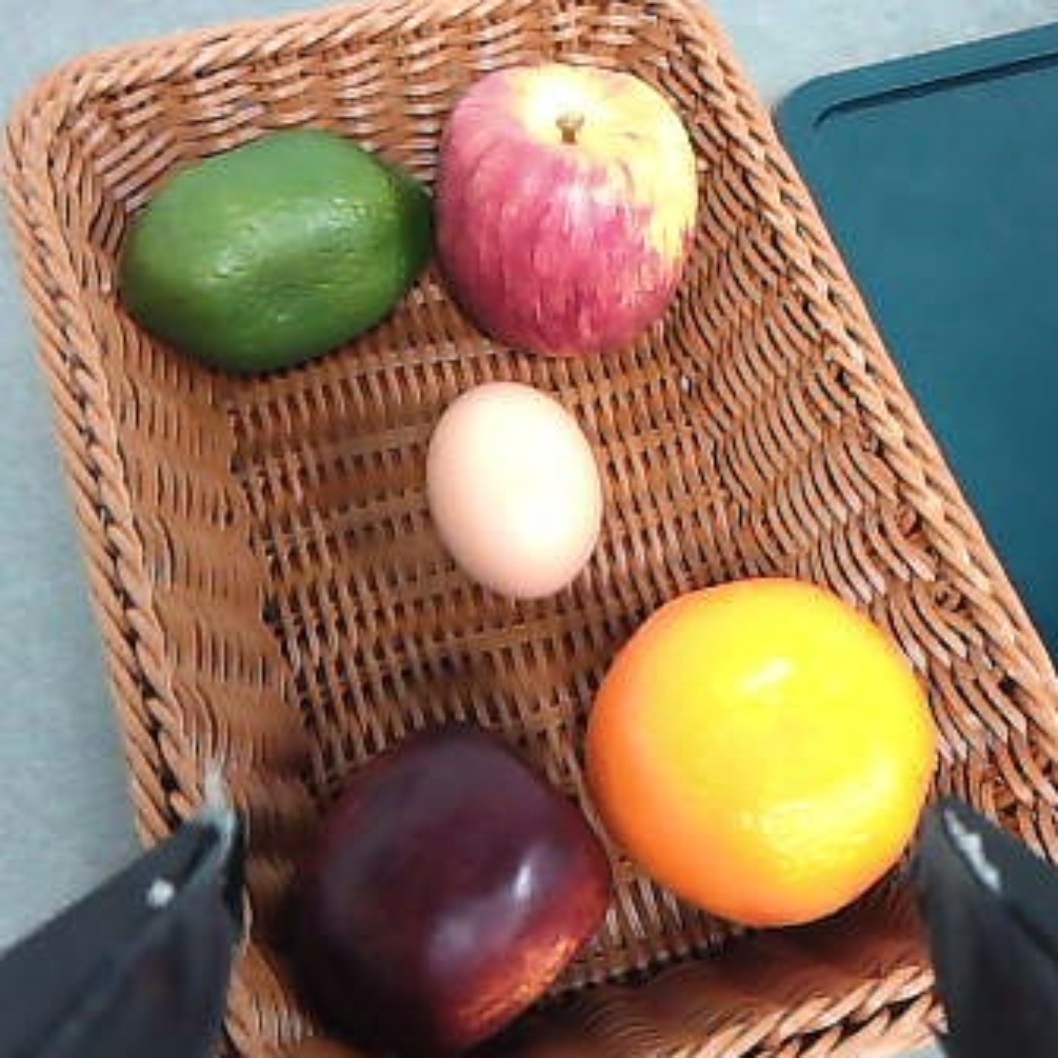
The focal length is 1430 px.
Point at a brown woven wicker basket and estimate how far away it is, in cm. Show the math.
Pixel: (292, 623)
Endpoints: (91, 586), (913, 410)
Span in the image = sqrt((913 - 91)^2 + (586 - 410)^2) = 841 px
Physical span: about 19.6 cm
Depth = focal length * physical span / span in the image = 1430 * 19.6 / 841 = 33.3 cm
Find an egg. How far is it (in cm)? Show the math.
Pixel: (516, 503)
Endpoints: (514, 383), (514, 595)
Span in the image = 595 - 383 = 212 px
Physical span: about 5.4 cm
Depth = focal length * physical span / span in the image = 1430 * 5.4 / 212 = 36.4 cm
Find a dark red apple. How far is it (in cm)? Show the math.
Pixel: (453, 885)
Endpoints: (332, 1018), (542, 778)
Span in the image = sqrt((542 - 332)^2 + (1018 - 778)^2) = 319 px
Physical span: about 6.4 cm
Depth = focal length * physical span / span in the image = 1430 * 6.4 / 319 = 28.7 cm
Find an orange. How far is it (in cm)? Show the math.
Pixel: (762, 734)
Endpoints: (667, 886), (857, 614)
Span in the image = sqrt((857 - 667)^2 + (886 - 614)^2) = 332 px
Physical span: about 7.3 cm
Depth = focal length * physical span / span in the image = 1430 * 7.3 / 332 = 31.4 cm
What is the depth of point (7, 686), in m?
0.368
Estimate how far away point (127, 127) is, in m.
0.388
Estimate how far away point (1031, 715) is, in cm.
31.9
